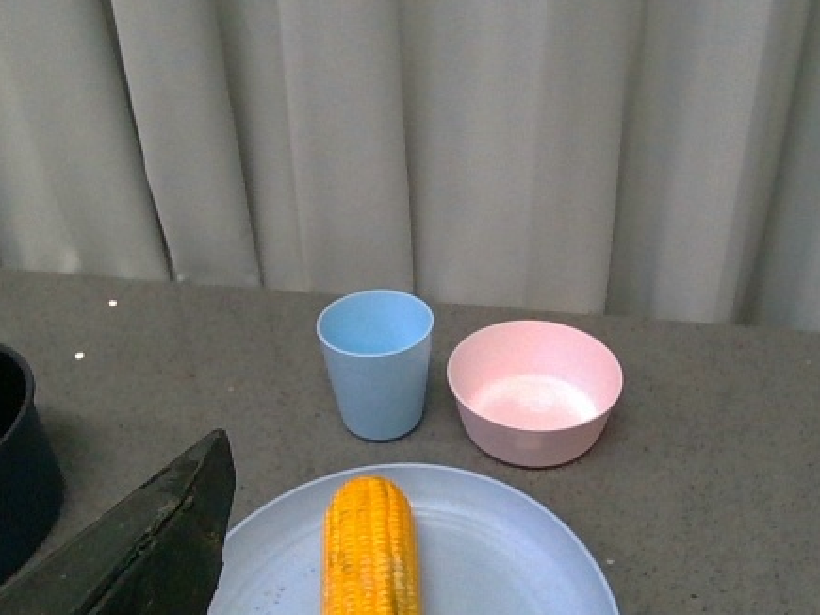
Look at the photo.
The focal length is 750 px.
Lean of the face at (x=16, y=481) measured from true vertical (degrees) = 4
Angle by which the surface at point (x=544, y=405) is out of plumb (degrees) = 85
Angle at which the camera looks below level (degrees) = 32
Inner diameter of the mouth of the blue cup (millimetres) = 69
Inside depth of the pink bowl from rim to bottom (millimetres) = 42
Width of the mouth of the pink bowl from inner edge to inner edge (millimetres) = 110
